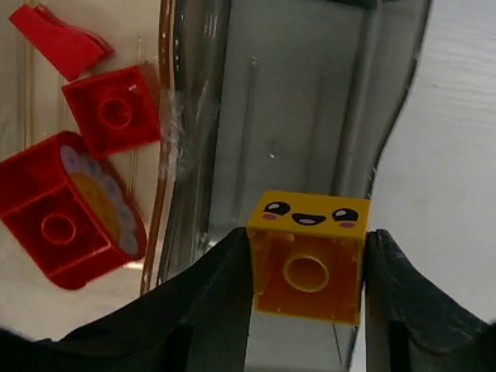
fingertips to the yellow smiley-face brick @ (311, 256) under 3 cm? (yes/no) yes
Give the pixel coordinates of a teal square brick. I can't find the teal square brick in this picture.
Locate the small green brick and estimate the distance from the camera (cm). The camera can't see the small green brick from here.
